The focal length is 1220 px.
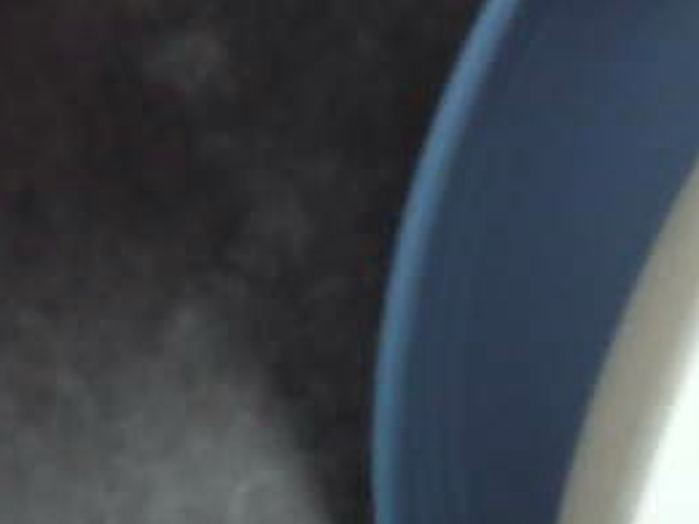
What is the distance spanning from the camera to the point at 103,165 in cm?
15.3

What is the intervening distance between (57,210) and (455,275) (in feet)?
0.16

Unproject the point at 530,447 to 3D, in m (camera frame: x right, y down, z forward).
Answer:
(0.025, 0.026, 0.170)

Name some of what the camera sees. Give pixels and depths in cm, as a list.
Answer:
- blue plate [504, 275]: 16.6 cm

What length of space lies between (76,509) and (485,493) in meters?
0.05

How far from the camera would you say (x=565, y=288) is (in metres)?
0.17

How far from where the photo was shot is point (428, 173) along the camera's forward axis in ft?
0.53

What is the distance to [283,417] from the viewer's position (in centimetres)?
16.5

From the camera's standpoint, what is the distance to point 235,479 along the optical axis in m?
0.16

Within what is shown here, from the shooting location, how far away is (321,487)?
0.17m

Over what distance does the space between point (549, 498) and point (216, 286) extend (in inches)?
2.20

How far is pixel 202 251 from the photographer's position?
0.16m

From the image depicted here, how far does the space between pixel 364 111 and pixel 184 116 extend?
0.90 inches

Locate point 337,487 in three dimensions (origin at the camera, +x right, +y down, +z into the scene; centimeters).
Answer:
(-0.2, 3.1, 17.0)

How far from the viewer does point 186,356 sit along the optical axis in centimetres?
16.0
